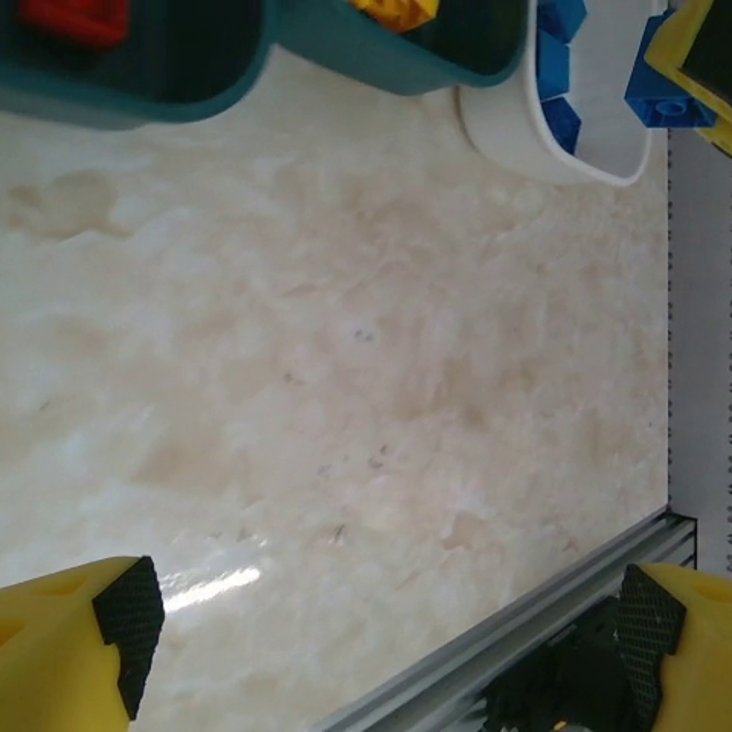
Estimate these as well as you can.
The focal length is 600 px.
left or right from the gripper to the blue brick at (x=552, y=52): right
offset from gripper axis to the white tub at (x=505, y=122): right by 2.7 inches, then up by 1.9 inches
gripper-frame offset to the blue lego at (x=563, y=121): right by 5.0 inches, then up by 1.8 inches, then forward by 15.9 inches
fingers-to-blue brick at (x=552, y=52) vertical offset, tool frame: up by 3.5 inches
